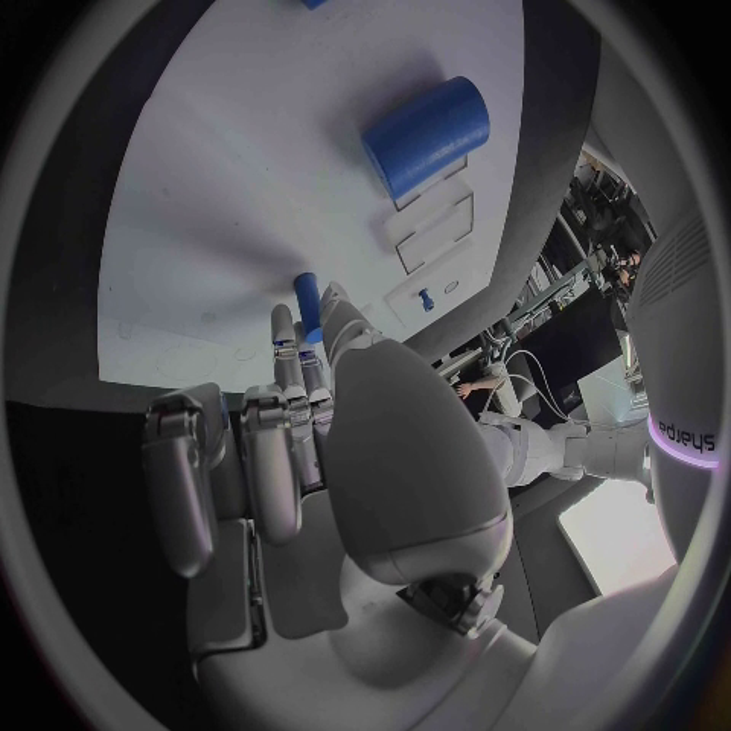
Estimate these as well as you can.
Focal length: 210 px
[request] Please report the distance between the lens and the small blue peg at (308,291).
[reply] The small blue peg at (308,291) sits about 13 cm away.
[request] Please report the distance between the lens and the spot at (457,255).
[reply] The spot at (457,255) sits about 20 cm away.
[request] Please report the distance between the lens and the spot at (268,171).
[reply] The spot at (268,171) sits about 8 cm away.
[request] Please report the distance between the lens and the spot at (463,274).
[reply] The spot at (463,274) sits about 24 cm away.
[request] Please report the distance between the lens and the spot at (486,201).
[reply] The spot at (486,201) sits about 15 cm away.
